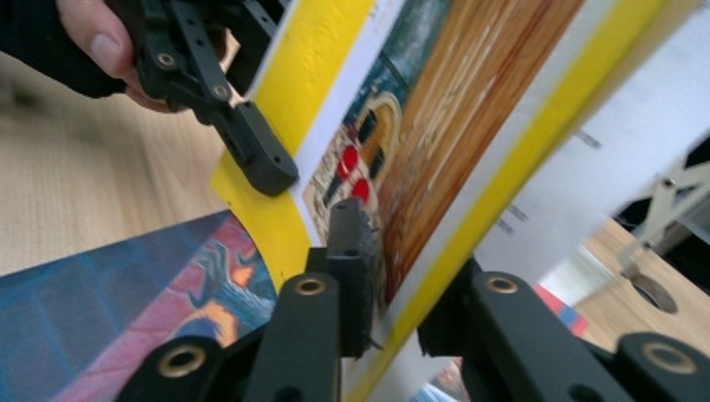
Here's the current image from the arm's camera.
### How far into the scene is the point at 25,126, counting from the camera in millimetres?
258 mm

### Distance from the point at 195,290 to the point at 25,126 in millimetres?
214 mm

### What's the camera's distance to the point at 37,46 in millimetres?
196 mm

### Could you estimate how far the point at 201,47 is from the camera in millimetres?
157 mm

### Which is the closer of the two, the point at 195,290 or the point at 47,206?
the point at 195,290

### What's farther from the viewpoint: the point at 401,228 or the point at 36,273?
the point at 36,273

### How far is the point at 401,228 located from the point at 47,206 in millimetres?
236 mm

